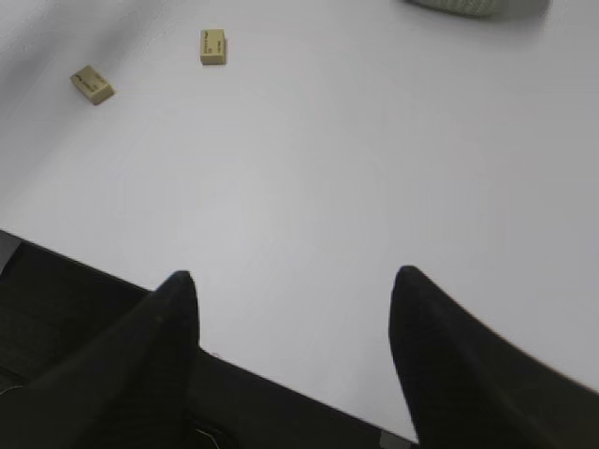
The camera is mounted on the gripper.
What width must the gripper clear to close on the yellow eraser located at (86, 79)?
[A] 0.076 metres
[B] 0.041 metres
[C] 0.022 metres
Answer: C
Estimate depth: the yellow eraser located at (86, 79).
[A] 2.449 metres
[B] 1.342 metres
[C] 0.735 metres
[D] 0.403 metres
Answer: D
